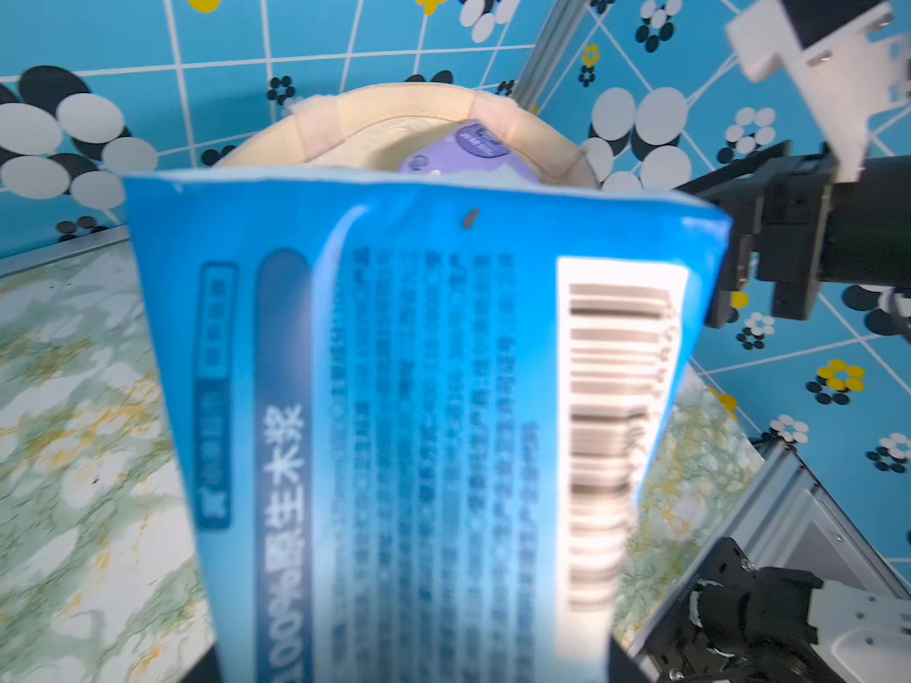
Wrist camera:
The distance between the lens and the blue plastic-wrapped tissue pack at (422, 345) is 52 mm.
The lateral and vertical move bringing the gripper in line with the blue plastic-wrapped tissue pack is 2 mm to the right and 62 mm up.
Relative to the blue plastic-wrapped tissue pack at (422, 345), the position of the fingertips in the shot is lower.
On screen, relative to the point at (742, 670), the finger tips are higher.
